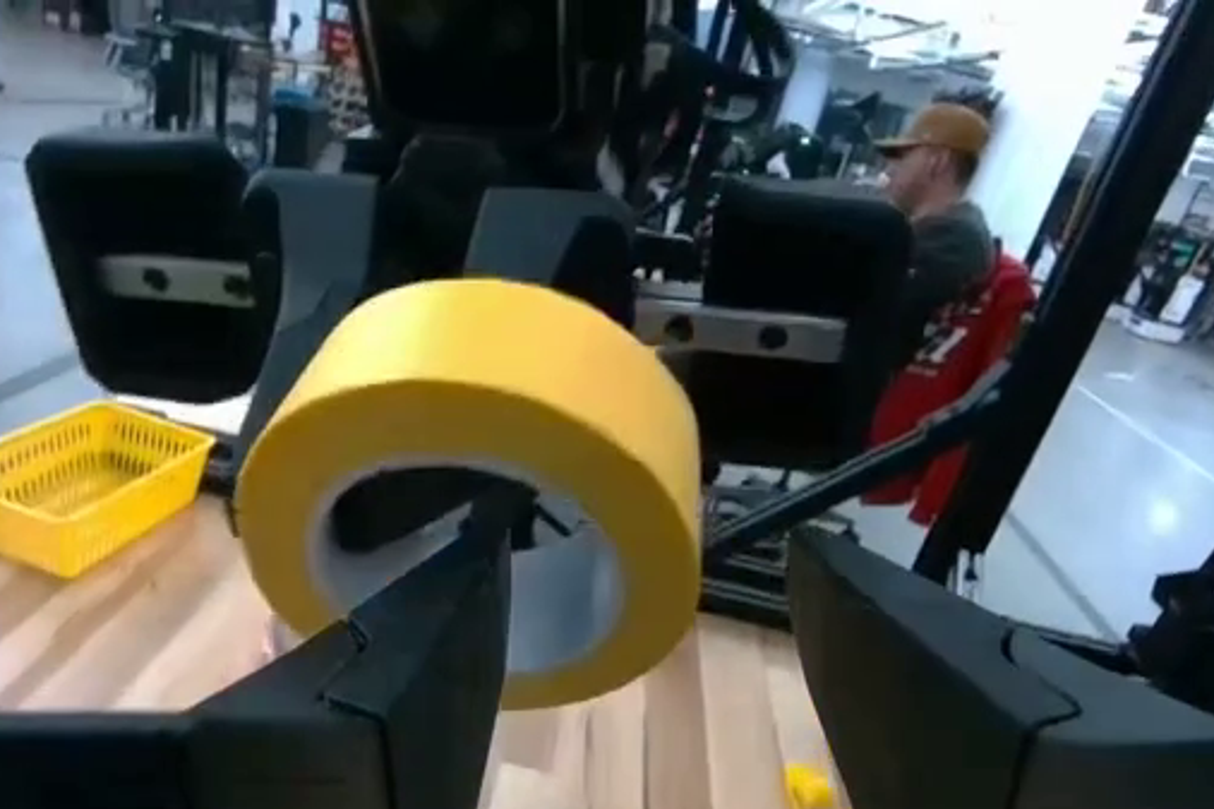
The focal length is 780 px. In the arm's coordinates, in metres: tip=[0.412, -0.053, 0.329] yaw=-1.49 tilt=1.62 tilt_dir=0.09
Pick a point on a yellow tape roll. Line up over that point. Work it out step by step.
Yellow tape roll: at (473, 373)
Where the gripper would land: (641, 621)
Offset right in the image ~ -0.030 m
Offset up in the image ~ -0.010 m (as if seen from straight overhead; perspective puts the point's pixel above the landing spot)
Image right, in the arm's axes = (cos(yaw), sin(yaw)) = (cos(-1.49), sin(-1.49)) = (0.081, -0.997)
Image up, in the arm's axes = (-sin(yaw), cos(yaw)) = (0.997, 0.081)
Move = offset right * image right + offset up * image up = -0.030 * (0.081, -0.997) + (-0.010) * (0.997, 0.081) = (-0.012, 0.029) m
Goal = tip + move = (0.412, -0.053) + (-0.012, 0.029) = (0.400, -0.024) m
Distance to move = sqrt((-0.012)**2 + 0.029**2) = 0.031 m
Lined up to begin with (within 0.02 m)? 0.031 >= 0.02, so no
